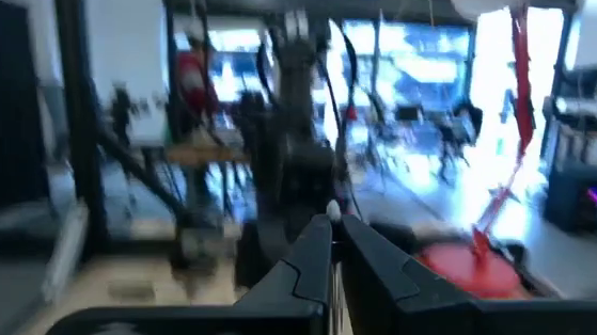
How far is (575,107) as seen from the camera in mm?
3303

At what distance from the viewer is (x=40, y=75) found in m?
2.994

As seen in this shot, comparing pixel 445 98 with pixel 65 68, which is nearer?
pixel 65 68

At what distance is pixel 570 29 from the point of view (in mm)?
4326

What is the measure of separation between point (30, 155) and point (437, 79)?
443.6cm

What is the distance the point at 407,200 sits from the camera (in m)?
3.551

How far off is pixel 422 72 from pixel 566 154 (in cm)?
188.4

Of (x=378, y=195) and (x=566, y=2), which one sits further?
(x=566, y=2)

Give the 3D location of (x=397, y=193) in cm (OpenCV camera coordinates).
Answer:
(108.5, 28.4, 375.1)

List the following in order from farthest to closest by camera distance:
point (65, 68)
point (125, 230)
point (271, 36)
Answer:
point (125, 230)
point (65, 68)
point (271, 36)

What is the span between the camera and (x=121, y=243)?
2.100 ft

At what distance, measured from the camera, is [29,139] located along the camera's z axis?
9.563 ft

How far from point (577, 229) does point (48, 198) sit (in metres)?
4.572

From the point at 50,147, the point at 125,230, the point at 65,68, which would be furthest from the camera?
the point at 50,147

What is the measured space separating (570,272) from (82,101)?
2766mm

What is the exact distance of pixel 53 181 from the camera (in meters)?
3.121

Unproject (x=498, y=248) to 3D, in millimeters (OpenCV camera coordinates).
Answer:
(371, 150, 629)

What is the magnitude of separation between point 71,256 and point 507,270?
701mm

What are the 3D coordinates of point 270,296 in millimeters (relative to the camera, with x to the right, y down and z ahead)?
(-5, 22, 60)

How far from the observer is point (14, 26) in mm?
2717

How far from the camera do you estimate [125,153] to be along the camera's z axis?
58.3 cm

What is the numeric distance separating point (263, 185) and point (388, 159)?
4.345m
